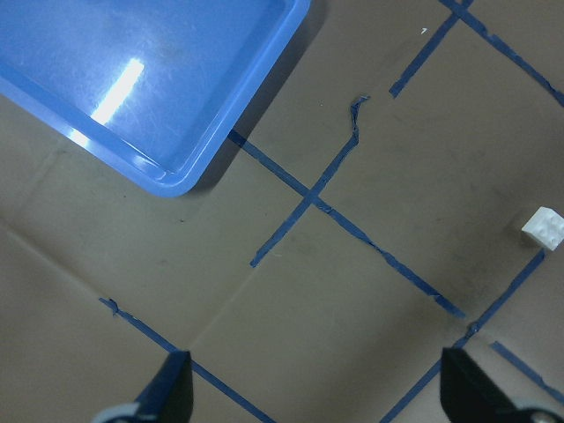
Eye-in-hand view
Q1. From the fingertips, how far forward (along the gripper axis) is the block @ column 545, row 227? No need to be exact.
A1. 0.26 metres.

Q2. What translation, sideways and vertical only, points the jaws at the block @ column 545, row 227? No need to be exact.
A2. Right 0.25 metres; up 0.01 metres.

